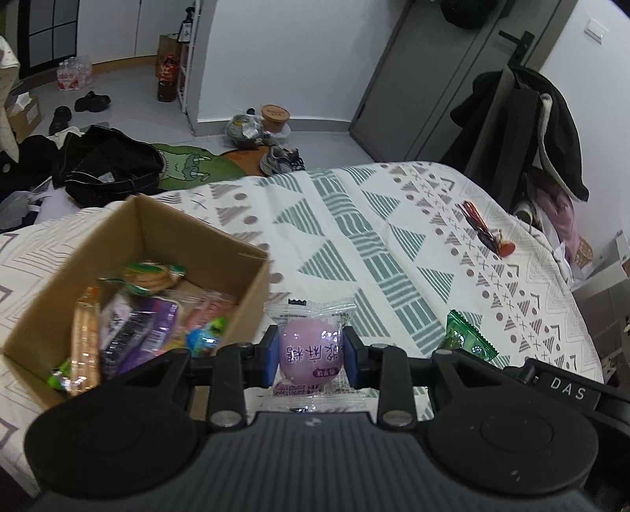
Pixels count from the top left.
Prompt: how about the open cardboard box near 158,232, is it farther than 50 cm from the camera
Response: No

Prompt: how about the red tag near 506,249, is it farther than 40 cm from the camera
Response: Yes

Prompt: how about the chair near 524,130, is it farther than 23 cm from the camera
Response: Yes

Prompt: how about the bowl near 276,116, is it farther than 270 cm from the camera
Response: No

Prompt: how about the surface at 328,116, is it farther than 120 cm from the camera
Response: Yes

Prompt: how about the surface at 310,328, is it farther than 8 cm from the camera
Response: Yes

